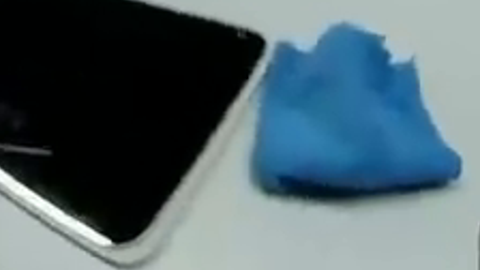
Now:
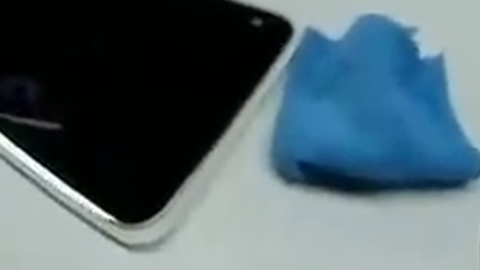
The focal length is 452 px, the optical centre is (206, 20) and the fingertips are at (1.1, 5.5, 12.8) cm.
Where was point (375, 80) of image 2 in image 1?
[348, 89]
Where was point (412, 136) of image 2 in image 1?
[387, 142]
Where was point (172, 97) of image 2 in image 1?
[153, 117]
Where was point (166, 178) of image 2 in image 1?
[152, 197]
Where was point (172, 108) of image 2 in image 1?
[153, 128]
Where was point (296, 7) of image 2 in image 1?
[268, 21]
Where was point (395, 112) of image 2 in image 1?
[369, 119]
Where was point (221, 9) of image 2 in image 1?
[195, 28]
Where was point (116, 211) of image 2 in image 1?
[106, 231]
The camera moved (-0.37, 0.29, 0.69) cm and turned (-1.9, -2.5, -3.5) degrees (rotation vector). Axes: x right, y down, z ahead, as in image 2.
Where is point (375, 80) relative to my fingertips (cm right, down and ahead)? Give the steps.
In image 1: (348, 89)
Lens distortion: too large to triangulate
Depth by eye ≈ 20.3 cm
Right of the camera ≈ 8.0 cm
Down from the camera ≈ 2.9 cm
Offset = (right, down, depth) − fingertips = (8.0, 2.9, 20.3) − (1.1, 5.5, 12.8) = (6.9, -2.6, 7.5) cm
Would closing now pinch that exact spot? no
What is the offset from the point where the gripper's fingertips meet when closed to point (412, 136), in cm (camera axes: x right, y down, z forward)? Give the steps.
In image 1: (387, 142)
Lens distortion: too large to triangulate
Depth by eye ≈ 18.0 cm
Right of the camera ≈ 9.1 cm
Down from the camera ≈ 5.1 cm
Offset = (right, down, depth) − fingertips = (9.1, 5.1, 18.0) − (1.1, 5.5, 12.8) = (8.0, -0.4, 5.2) cm
Would closing now pinch that exact spot? no
